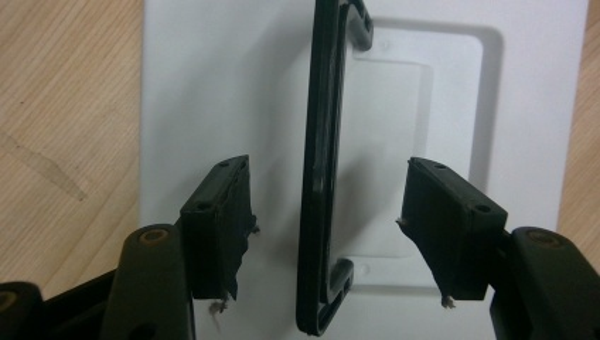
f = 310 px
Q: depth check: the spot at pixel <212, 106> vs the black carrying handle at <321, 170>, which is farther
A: the spot at pixel <212, 106>
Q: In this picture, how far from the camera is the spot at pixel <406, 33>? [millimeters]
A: 123 mm
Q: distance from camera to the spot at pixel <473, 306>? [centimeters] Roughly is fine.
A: 13 cm
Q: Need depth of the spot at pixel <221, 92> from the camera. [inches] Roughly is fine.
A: 5 in
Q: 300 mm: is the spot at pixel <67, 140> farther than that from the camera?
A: no
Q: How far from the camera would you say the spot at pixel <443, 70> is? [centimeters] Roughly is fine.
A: 12 cm
